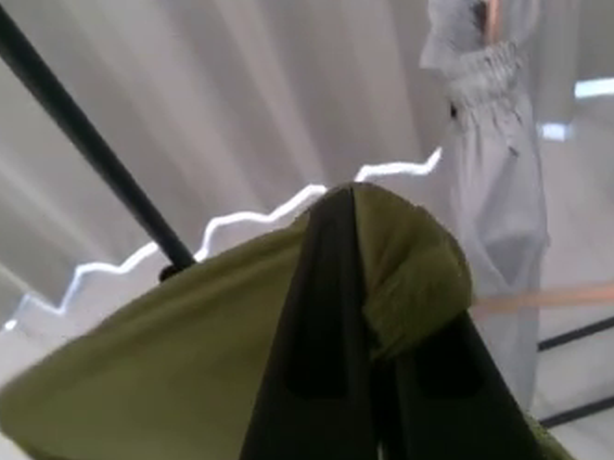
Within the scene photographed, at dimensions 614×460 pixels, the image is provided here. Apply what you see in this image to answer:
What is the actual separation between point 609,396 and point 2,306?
1.413 m

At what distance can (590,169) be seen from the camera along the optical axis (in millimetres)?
1387

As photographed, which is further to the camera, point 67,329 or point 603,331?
point 67,329

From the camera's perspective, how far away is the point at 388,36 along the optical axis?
1.184 metres

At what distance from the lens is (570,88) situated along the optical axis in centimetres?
137.5

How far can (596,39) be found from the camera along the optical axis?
4.371 feet

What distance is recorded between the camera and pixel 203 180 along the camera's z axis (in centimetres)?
136.9

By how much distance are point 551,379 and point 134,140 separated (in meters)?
0.951

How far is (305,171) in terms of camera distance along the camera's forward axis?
1.431m

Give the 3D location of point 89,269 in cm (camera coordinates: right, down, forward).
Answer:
(-55.4, 10.3, 152.8)

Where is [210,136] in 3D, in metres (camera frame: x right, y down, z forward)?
(-0.205, -0.198, 1.272)

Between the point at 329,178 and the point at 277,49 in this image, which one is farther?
the point at 329,178

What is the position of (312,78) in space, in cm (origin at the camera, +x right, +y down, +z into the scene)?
(1.0, -30.7, 122.1)

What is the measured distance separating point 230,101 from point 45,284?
27.66 inches

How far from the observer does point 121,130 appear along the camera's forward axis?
1199 millimetres

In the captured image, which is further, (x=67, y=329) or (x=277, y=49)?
(x=67, y=329)

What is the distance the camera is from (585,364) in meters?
1.148

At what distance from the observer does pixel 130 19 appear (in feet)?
3.359

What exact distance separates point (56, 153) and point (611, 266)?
116.2cm

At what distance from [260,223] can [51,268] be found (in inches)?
20.77

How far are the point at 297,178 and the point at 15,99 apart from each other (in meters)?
0.632
